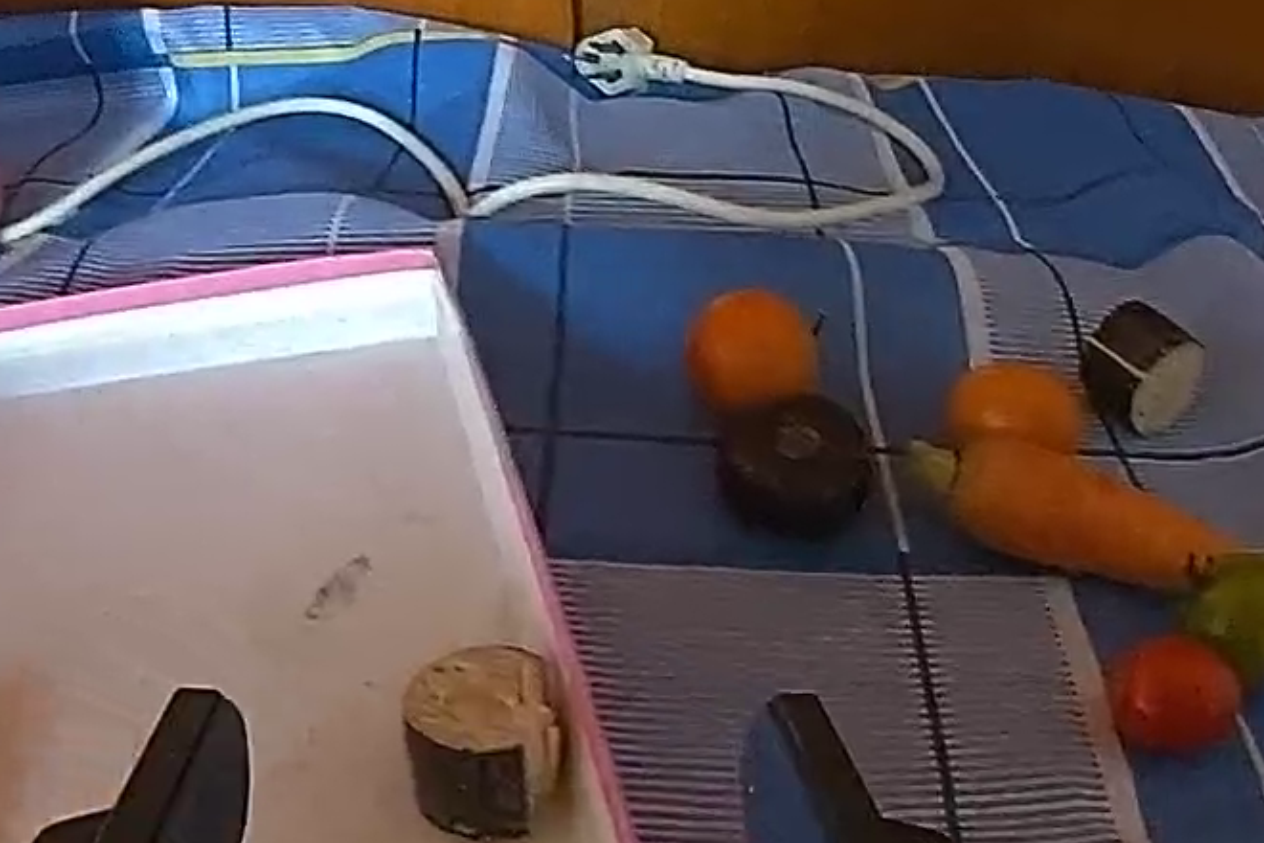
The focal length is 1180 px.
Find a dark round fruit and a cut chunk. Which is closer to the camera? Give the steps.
Dark round fruit: pixel (793, 466), depth ≈ 29.0 cm
Cut chunk: pixel (487, 740), depth ≈ 21.0 cm
Depths: 21.0 < 29.0
Closer to the camera: cut chunk
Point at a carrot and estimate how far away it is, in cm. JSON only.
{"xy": [1067, 514], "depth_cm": 26.7}
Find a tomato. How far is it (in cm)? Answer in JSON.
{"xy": [1176, 692], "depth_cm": 22.0}
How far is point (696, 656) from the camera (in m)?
0.263
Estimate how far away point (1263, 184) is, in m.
0.436
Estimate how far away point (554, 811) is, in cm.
22.5
